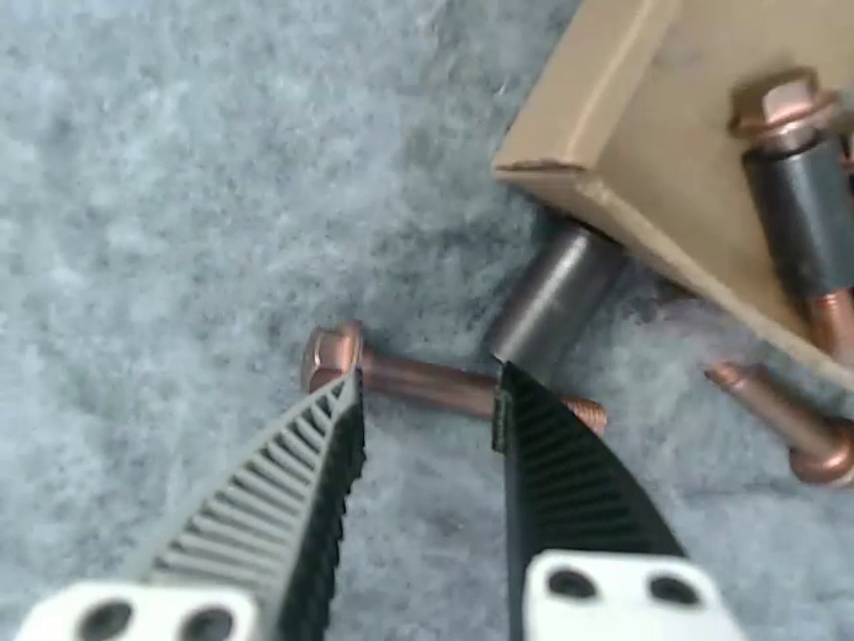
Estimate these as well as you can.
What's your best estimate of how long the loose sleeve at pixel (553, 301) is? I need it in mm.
That's around 32 mm.

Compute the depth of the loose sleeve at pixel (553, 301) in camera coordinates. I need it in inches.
Estimated at 5.0 in.

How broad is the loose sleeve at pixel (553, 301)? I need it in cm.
roughly 1.7 cm

